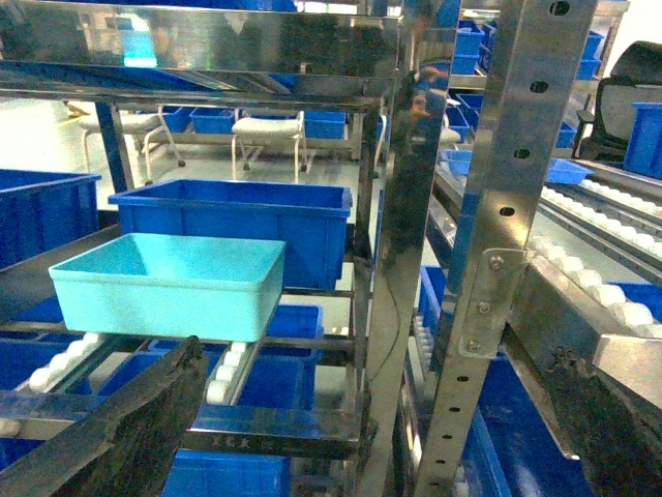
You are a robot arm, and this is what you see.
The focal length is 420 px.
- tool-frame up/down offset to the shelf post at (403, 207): down: 6.1 centimeters
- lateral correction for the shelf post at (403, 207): right: 3.9 centimeters
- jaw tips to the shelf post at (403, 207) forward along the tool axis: 22.8 centimeters
